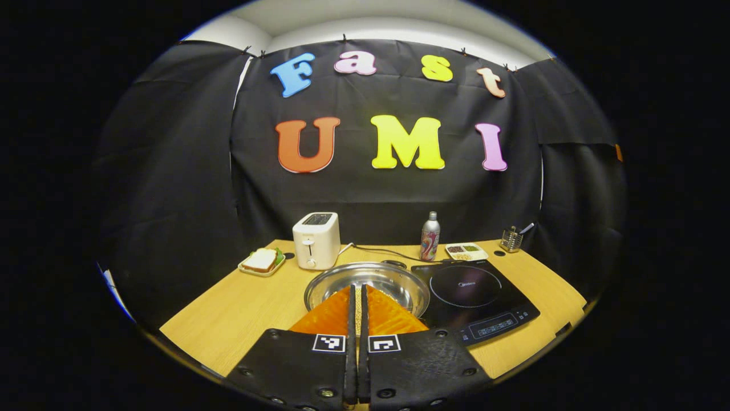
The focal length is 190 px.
In this picture, how far from the camera is the spot at pixel x=235, y=244? Use a full sentence.
In this image, the depth of the spot at pixel x=235, y=244 is roughly 28 in.
Let me know the depth of the wooden table seen at x=240, y=307. Use a full sentence. Answer "unknown" if you can't see it.
The camera depth at the wooden table seen at x=240, y=307 is 12 in.
Point to a small food tray, then give the depth in inches. Answer "unknown" if you can't see it.
x=467, y=250, 23 in
How far does the camera sit from the spot at pixel x=468, y=85? Use a full sentence.
The camera's distance to the spot at pixel x=468, y=85 comes out to 27 in.
How far does the sandwich plate seen at x=262, y=261 lie from the point of view of this shot? Use a full sentence. Answer "unknown" if you can't see it.
The camera depth at the sandwich plate seen at x=262, y=261 is 19 in.
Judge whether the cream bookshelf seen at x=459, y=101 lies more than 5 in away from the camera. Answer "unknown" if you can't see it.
unknown
